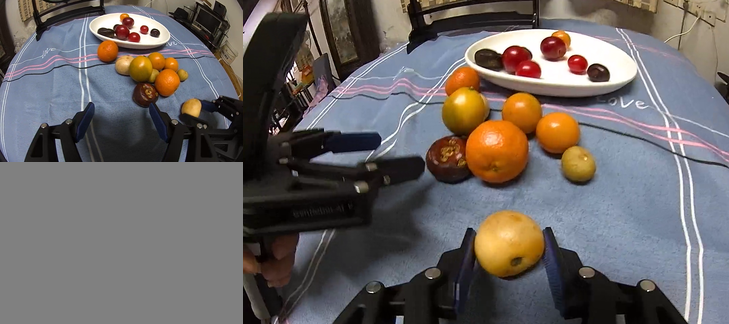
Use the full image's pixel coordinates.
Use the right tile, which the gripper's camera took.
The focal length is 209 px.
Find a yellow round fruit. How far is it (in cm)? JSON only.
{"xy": [509, 243], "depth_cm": 9.9}
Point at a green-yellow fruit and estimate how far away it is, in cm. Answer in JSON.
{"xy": [463, 114], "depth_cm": 15.6}
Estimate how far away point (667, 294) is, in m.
0.09
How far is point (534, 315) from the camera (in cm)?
10.0
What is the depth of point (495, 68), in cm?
26.3
